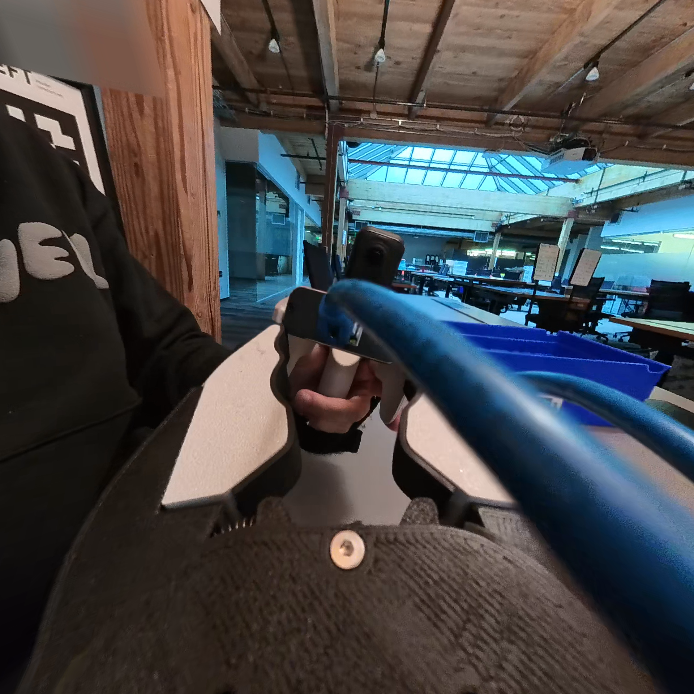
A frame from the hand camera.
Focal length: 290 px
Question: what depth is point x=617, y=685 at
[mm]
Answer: The depth is 38mm.

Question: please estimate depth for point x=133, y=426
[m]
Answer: 0.283m from the camera.

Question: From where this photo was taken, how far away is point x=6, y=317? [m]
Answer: About 0.212m.

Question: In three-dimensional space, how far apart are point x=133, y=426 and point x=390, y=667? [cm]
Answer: approx 32.6cm

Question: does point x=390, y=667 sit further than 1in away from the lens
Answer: yes

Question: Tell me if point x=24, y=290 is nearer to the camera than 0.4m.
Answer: yes

